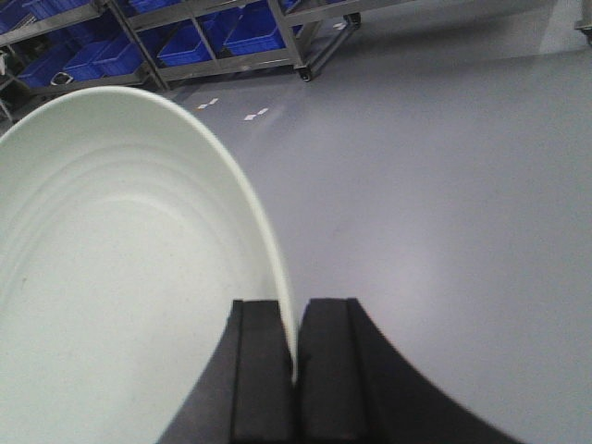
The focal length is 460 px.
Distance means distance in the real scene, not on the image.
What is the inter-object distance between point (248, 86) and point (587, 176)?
6.594ft

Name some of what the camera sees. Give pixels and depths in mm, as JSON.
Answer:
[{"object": "green plate", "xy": [119, 277], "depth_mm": 186}]

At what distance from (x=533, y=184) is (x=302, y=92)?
4.651ft

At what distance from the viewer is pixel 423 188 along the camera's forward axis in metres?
1.62

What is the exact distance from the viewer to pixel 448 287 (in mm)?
1306

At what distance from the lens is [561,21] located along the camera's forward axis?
1.99 meters

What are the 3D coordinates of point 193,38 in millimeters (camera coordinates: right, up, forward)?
(-711, 1210, 3297)

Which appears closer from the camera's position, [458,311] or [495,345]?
[495,345]

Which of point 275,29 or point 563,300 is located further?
point 275,29

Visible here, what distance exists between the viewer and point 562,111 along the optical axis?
1.60m

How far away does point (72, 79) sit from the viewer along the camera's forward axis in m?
3.88

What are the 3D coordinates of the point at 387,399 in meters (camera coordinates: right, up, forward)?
(0.016, -0.032, 0.078)

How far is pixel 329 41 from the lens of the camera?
276.2 centimetres

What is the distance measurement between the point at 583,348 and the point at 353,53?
1.99 m

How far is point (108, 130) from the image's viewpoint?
0.605 feet

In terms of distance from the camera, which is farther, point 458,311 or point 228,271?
point 458,311

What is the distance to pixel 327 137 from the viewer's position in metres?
2.10

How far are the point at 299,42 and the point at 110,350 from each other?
99.30 inches
